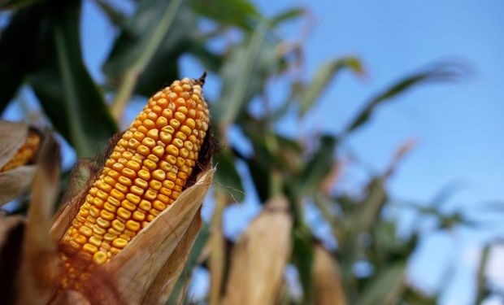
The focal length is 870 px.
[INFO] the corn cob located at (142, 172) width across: 4.8 cm
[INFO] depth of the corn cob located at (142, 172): 53.6 cm
